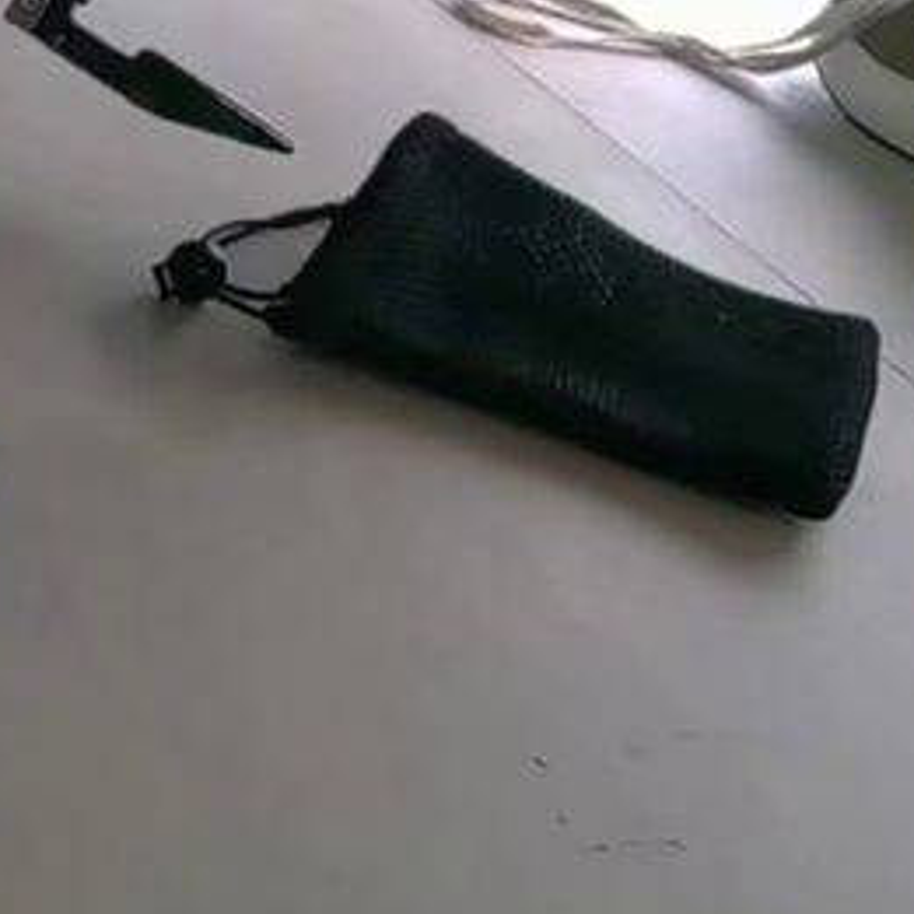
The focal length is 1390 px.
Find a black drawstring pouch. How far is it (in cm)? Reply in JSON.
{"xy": [464, 281], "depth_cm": 36.5}
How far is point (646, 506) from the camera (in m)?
0.33
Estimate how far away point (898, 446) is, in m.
0.37
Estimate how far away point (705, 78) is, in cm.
64.1
